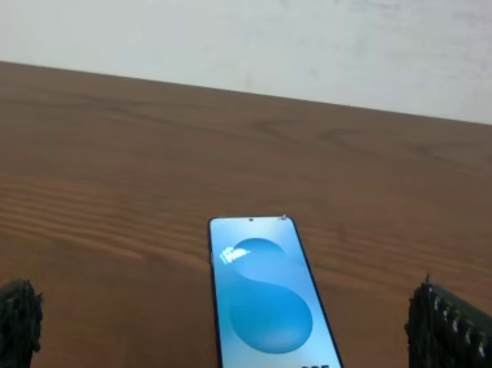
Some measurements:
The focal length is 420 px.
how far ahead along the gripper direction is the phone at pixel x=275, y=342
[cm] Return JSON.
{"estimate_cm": 11.6}
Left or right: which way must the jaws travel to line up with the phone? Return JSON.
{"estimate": "right"}
